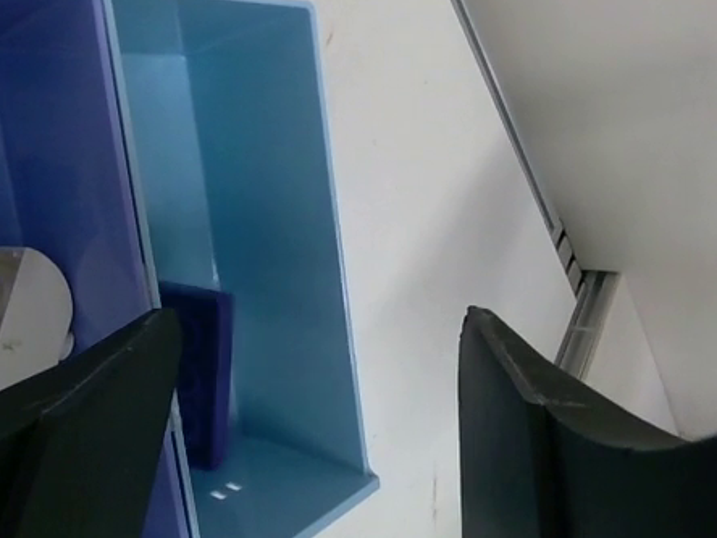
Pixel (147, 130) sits 23.1 cm from the camera.
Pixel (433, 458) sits 38.6 cm from the camera.
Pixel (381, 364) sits 34.6 cm from the camera.
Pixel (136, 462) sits 11.4 cm from the camera.
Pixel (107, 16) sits 14.6 cm from the camera.
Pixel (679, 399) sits 69.8 cm from the camera.
